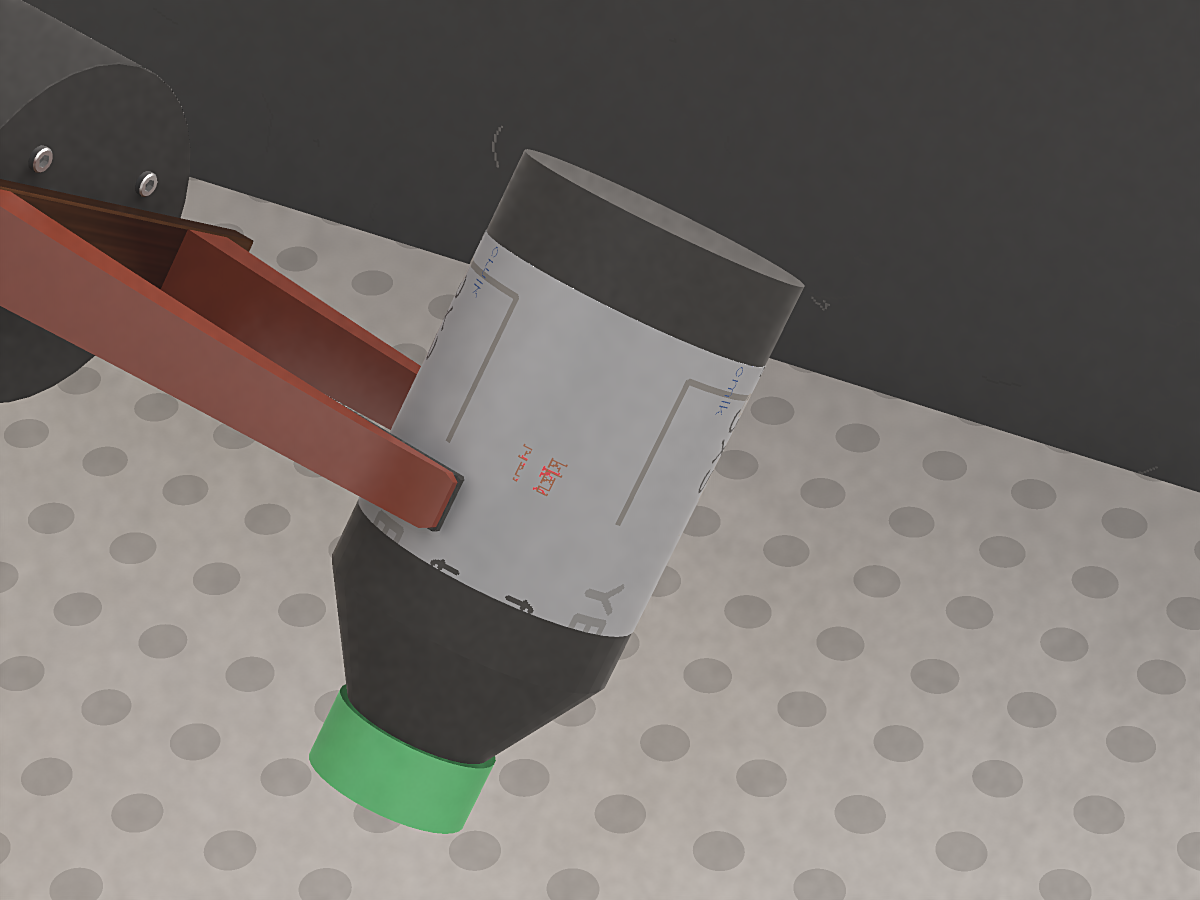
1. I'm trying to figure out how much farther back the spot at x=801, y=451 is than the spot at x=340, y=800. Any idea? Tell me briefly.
Around 3.9 inches, I think.
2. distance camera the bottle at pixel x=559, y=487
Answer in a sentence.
Its depth is about 17.3 inches.
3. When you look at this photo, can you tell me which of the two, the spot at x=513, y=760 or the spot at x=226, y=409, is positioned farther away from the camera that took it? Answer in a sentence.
It would be the spot at x=513, y=760.
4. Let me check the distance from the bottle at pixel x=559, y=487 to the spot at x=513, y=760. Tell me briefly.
9.1 inches
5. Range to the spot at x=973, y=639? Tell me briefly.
Roughly 27.3 inches from the viewpoint.
